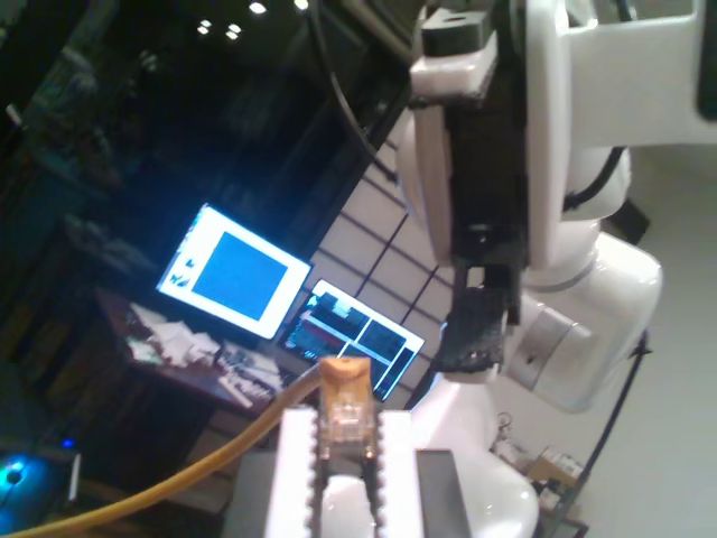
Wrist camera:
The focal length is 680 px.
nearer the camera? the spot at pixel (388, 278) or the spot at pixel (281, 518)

spot at pixel (281, 518)

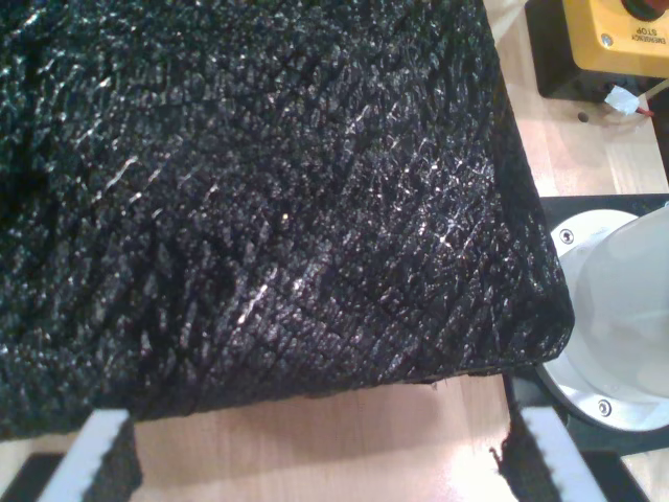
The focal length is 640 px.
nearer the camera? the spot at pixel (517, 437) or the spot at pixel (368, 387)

spot at pixel (517, 437)

